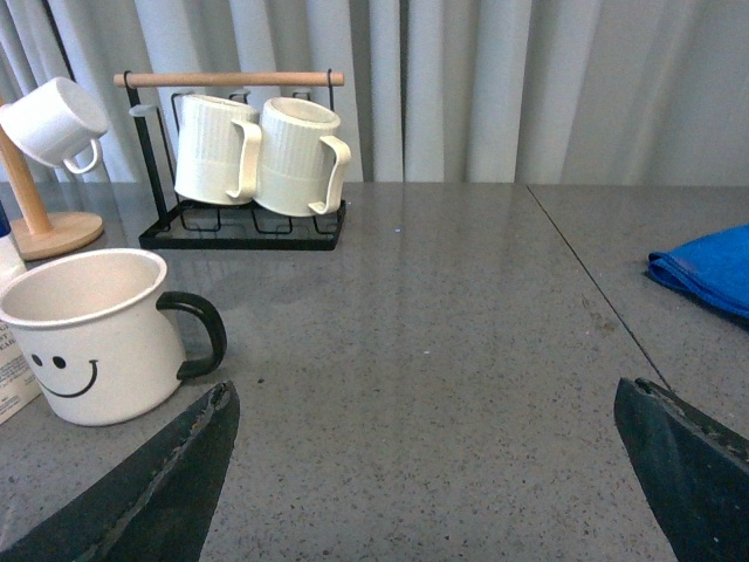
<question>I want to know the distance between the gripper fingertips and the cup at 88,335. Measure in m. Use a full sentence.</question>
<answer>The distance from the fingertips to the cup at 88,335 is 0.217 meters.</answer>
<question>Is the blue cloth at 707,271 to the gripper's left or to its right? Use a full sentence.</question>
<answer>With the gripper as reference, the blue cloth at 707,271 sits to the right.</answer>
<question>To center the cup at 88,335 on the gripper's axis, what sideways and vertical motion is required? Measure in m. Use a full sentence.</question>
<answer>The in-plane displacement from the gripper axis to the cup at 88,335 amounts to 0.161 meters left and 0.076 meters down.</answer>
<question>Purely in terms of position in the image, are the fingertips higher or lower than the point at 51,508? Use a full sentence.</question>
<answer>The fingertips are higher in the image.</answer>
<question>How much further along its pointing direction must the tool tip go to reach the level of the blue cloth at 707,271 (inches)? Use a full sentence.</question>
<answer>Looking down the gripper's axis, the fingertips are behind the blue cloth at 707,271 by 11.2 inches.</answer>
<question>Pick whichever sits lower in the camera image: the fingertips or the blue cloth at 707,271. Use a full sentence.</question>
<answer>The fingertips are lower in the camera image.</answer>
